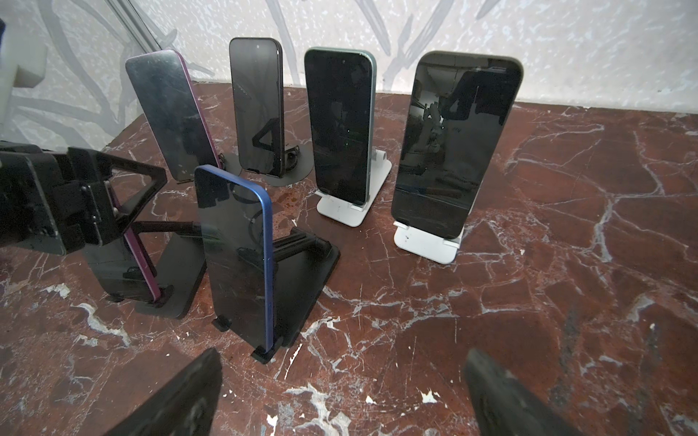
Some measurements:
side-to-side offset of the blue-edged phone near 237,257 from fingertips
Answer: Left: 3.2 inches.
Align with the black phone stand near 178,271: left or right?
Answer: Left.
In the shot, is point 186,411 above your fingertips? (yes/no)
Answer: No.
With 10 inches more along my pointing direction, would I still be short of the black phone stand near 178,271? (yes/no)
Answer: No.
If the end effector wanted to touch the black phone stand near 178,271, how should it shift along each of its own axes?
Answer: Left: 8.3 inches, then down: 4.3 inches, then forward: 7.5 inches.
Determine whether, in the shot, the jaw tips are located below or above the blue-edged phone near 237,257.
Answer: Below.
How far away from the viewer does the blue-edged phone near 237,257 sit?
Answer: 7.3 inches.
